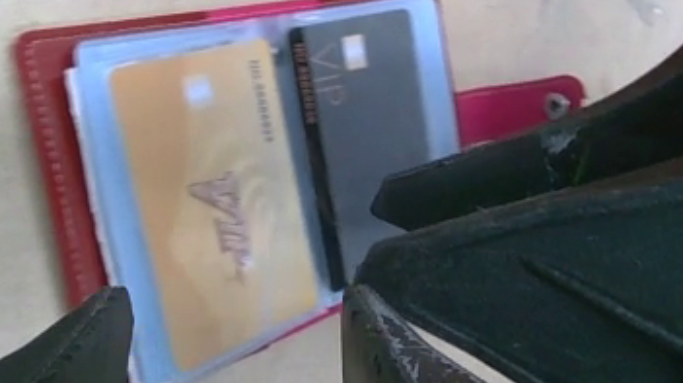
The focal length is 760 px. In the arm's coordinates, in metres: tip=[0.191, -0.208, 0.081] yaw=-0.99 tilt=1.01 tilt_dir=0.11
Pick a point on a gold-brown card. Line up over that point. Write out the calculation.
Gold-brown card: at (209, 199)
Going straight down, the gripper lands at: (99, 274)
Offset right in the image ≈ 0.031 m
Offset up in the image ≈ 0.019 m
Image right, in the arm's axes = (cos(yaw), sin(yaw)) = (cos(-0.99), sin(-0.99)) = (0.549, -0.836)
Image up, in the arm's axes = (-sin(yaw), cos(yaw)) = (0.836, 0.549)
Move = offset right × image right + offset up × image up = 0.031 × (0.549, -0.836) + 0.019 × (0.836, 0.549) = (0.033, -0.015) m
Goal = tip + move = (0.191, -0.208) + (0.033, -0.015) = (0.224, -0.223) m
Length of the move = √(0.033² + (-0.015)²) = 0.036 m
Lined up already (within 0.02 m)? 0.036 ≥ 0.02, so no
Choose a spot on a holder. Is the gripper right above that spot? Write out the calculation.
Holder: at (232, 335)
Going straight down, the gripper lands at: (99, 274)
Offset right in the image ≈ 0.040 m
Offset up in the image ≈ -0.021 m
Image right, in the arm's axes = (cos(yaw), sin(yaw)) = (cos(-0.99), sin(-0.99)) = (0.549, -0.836)
Image up, in the arm's axes = (-sin(yaw), cos(yaw)) = (0.836, 0.549)
Move = offset right × image right + offset up × image up = 0.040 × (0.549, -0.836) + (-0.021) × (0.836, 0.549) = (0.004, -0.045) m
Goal = tip + move = (0.191, -0.208) + (0.004, -0.045) = (0.195, -0.253) m
Length of the move = √(0.004² + (-0.045)²) = 0.045 m
Lined up (within 0.02 m)? 0.045 ≥ 0.02, so no
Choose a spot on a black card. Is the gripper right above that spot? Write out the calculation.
Black card: at (384, 121)
Going straight down, the gripper lands at: (99, 274)
Offset right in the image ≈ 0.098 m
Offset up in the image ≈ 0.046 m
Image right, in the arm's axes = (cos(yaw), sin(yaw)) = (cos(-0.99), sin(-0.99)) = (0.549, -0.836)
Image up, in the arm's axes = (-sin(yaw), cos(yaw)) = (0.836, 0.549)
Move = offset right × image right + offset up × image up = 0.098 × (0.549, -0.836) + 0.046 × (0.836, 0.549) = (0.092, -0.057) m
Goal = tip + move = (0.191, -0.208) + (0.092, -0.057) = (0.283, -0.265) m
Length of the move = √(0.092² + (-0.057)²) = 0.108 m
Lined up (within 0.02 m)? 0.108 ≥ 0.02, so no
